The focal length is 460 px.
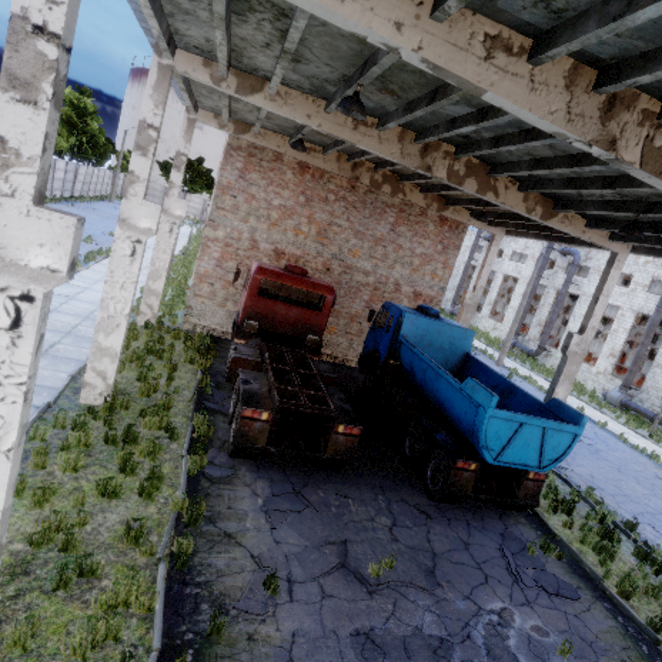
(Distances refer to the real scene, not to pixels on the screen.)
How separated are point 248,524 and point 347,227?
43.6 feet

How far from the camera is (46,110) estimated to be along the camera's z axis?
444cm

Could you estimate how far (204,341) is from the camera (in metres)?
17.5

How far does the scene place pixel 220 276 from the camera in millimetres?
18636

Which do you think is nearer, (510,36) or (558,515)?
(510,36)

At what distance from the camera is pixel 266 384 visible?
1157 centimetres

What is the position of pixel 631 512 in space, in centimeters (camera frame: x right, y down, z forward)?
(974, 589, 1383)

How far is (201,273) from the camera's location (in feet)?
60.6

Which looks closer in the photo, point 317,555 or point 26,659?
point 26,659

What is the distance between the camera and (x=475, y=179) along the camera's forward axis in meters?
11.6

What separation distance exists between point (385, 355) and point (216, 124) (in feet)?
32.8

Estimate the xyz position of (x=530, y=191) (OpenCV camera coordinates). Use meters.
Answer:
(5.21, -3.63, 11.45)

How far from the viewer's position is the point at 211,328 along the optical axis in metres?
19.1

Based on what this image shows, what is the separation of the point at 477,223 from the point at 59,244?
17.6 m

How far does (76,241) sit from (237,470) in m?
6.65

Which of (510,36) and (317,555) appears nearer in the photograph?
(510,36)

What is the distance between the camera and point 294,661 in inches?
243

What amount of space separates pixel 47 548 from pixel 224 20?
7922mm

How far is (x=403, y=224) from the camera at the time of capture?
19.5m

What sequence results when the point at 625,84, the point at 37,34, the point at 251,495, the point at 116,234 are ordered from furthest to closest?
the point at 116,234
the point at 251,495
the point at 625,84
the point at 37,34

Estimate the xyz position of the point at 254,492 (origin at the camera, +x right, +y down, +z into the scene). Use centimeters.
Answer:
(-152, 333, 958)

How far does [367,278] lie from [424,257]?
9.12ft

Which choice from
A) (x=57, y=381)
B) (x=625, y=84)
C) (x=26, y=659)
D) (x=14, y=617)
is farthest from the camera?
(x=57, y=381)
